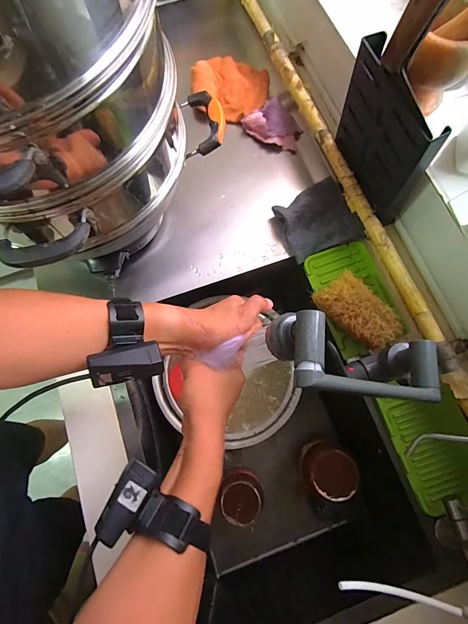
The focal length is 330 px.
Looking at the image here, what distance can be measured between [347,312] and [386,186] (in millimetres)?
189

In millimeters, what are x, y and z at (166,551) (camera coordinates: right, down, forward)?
(-58, 207, 284)

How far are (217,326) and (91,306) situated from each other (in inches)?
5.54

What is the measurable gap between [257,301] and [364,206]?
0.254m

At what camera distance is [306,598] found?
1.626 feet

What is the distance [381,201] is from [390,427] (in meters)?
0.345

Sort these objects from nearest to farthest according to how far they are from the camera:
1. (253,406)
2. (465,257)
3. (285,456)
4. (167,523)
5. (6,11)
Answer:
(6,11) < (167,523) < (465,257) < (253,406) < (285,456)

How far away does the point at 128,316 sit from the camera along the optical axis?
34.6 cm

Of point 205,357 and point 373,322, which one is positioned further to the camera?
point 373,322

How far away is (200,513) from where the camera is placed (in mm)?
309

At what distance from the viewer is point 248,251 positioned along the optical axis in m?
0.593

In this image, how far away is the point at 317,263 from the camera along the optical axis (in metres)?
0.579

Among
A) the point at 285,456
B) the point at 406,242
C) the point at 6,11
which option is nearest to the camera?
the point at 6,11

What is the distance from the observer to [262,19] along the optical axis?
0.652m

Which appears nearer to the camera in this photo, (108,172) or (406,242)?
(108,172)

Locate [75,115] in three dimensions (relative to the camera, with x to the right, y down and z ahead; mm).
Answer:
(-127, -158, 264)

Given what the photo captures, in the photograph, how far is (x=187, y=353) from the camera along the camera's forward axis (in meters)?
0.407

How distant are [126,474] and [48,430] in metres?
0.739

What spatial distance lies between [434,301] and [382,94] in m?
0.298

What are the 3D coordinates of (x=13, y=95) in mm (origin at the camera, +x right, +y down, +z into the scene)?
(-151, -148, 224)

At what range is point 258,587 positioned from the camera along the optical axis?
0.559m

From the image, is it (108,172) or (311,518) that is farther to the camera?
(311,518)

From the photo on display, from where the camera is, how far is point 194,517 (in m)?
0.303
